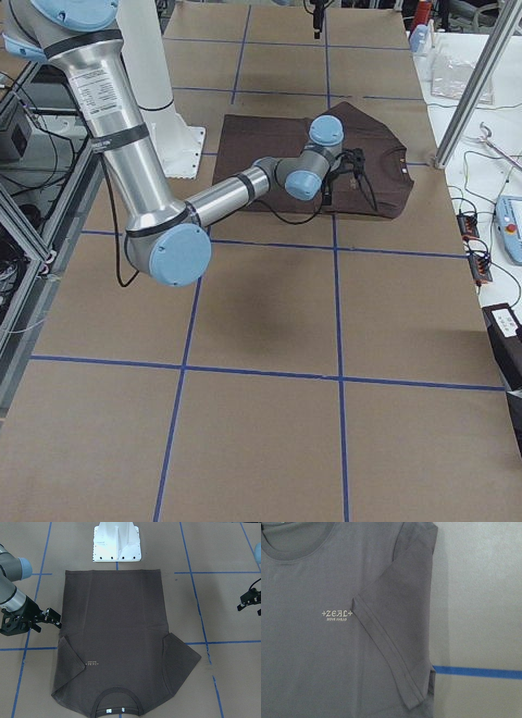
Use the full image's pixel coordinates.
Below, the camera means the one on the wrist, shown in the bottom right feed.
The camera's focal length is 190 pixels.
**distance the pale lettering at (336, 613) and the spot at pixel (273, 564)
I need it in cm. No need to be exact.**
17

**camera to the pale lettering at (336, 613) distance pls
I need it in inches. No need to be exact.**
12

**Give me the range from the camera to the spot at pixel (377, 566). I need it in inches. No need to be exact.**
11

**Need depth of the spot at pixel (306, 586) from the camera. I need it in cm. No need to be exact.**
32

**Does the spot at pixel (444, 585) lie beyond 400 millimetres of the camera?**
no

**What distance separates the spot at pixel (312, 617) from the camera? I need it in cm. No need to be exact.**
31

